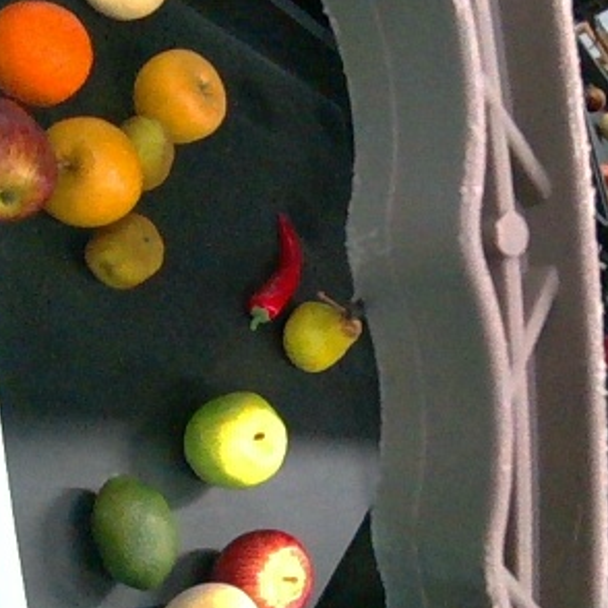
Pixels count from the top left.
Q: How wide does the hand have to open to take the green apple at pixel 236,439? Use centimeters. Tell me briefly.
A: 7.9 centimetres
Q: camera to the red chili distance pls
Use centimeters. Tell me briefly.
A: Looks like 75.4 centimetres.
